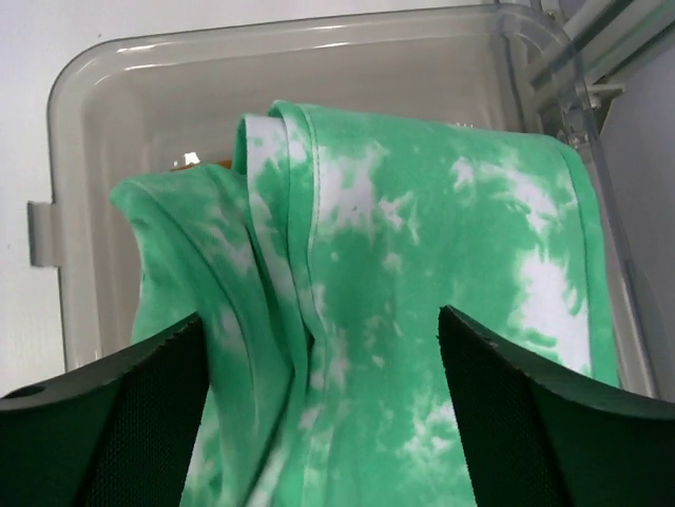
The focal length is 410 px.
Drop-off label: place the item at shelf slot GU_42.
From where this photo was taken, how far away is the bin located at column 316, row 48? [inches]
around 10in

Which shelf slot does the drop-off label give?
GU_42

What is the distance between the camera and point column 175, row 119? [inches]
around 11in

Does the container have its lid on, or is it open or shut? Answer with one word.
Open

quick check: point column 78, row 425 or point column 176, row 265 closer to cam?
point column 78, row 425

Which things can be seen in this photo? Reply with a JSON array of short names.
["tie-dye cloth", "clear plastic bin", "black gripper fingers", "white surface"]

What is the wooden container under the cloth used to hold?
It's clear plastic, not wooden; it holds the cloth.

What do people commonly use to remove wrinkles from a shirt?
A clothes iron

